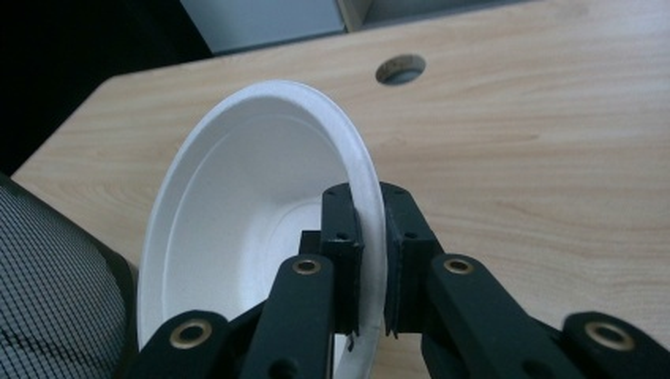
Out of the point at (82, 198) and the point at (95, 321), which one is the farther away? the point at (82, 198)
Next, the distance between the bowl near (244, 206) and the point at (95, 321). about 12.8 cm
Does the point at (119, 273) or the point at (479, 239) sit farther from the camera? the point at (119, 273)
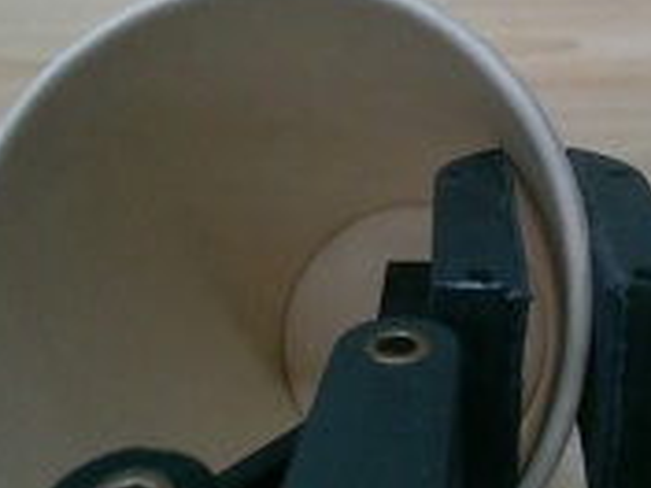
Out of the point at (456, 308) and the point at (597, 105), which one is the farther away? the point at (597, 105)
Next, the distance between the point at (504, 9) and the point at (456, 308). about 19.3 cm
Does the point at (427, 378) or the point at (504, 9) sit farther from the camera? the point at (504, 9)
